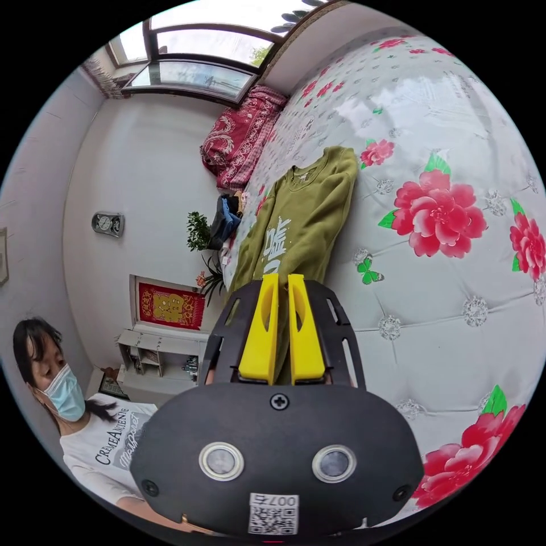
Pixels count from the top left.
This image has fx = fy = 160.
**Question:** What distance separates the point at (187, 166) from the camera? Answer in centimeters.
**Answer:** 129.7 centimeters

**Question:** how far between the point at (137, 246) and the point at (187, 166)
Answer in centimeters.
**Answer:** 103.6 centimeters

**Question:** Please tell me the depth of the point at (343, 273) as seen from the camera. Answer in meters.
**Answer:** 0.241 meters

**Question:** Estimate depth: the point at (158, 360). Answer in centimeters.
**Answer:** 172.7 centimeters

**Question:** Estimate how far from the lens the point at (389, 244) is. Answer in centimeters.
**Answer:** 17.7 centimeters

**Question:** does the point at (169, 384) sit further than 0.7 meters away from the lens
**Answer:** yes

